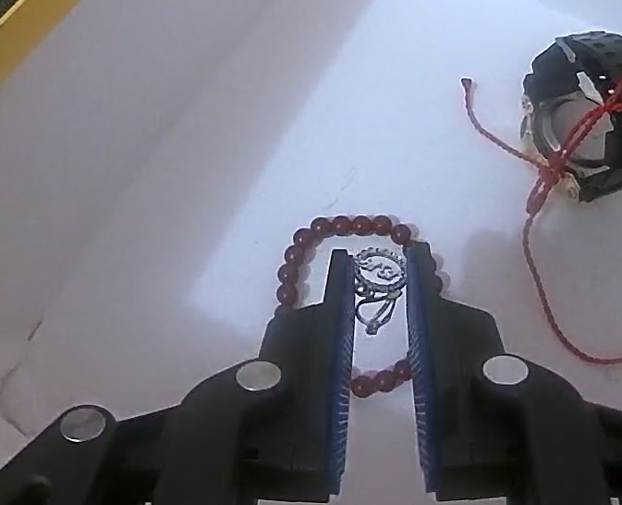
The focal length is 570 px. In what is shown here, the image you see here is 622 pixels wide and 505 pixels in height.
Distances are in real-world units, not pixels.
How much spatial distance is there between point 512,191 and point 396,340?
7.9cm

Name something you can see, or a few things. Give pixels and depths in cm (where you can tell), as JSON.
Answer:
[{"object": "black watch", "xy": [612, 126], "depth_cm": 18.1}, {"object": "dark red bead bracelet", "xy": [335, 227]}]

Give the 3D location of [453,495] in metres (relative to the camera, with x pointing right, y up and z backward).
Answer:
(0.019, -0.035, -0.073)

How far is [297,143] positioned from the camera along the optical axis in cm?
22.9

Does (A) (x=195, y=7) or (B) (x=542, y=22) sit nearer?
(A) (x=195, y=7)

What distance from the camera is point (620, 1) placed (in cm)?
23.7

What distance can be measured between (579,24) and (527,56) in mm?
46

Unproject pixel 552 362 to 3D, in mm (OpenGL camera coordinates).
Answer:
(87, -44, -195)

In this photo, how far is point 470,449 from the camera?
7.3 cm

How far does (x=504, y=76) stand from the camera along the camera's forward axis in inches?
9.63

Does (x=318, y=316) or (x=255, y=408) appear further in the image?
(x=318, y=316)

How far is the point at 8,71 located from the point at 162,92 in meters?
0.084

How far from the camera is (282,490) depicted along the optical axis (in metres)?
0.075

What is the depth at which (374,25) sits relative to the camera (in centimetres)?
25.4

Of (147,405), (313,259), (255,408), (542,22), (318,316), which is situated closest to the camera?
(255,408)

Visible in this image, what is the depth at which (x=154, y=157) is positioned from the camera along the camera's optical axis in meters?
0.223

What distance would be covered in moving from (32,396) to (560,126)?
0.743 feet

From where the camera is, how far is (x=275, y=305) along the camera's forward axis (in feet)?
0.669
